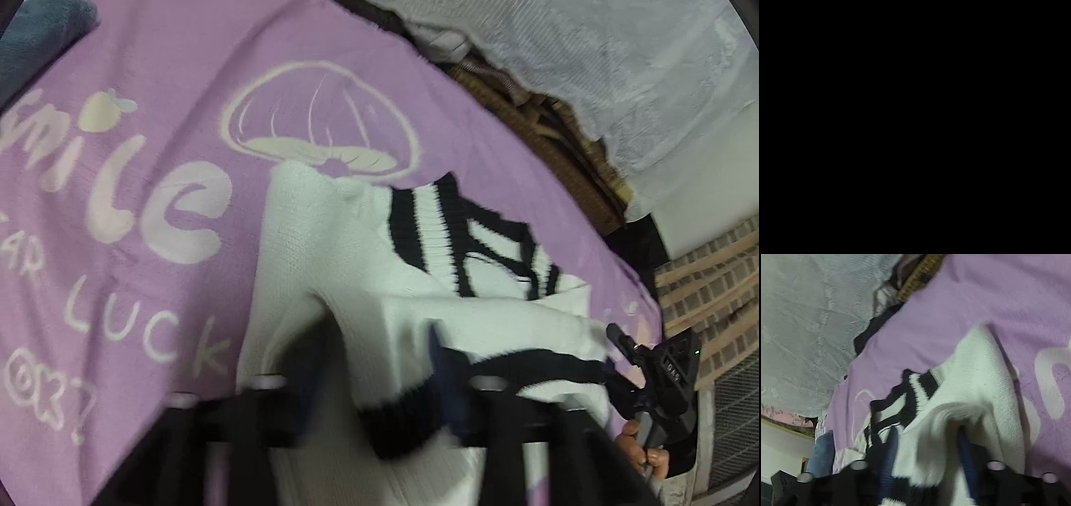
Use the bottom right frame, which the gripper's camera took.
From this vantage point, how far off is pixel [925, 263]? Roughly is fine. approx. 0.37 m
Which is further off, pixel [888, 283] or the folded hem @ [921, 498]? pixel [888, 283]
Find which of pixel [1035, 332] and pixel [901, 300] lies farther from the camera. pixel [901, 300]
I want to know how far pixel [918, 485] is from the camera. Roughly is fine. approx. 0.12 m
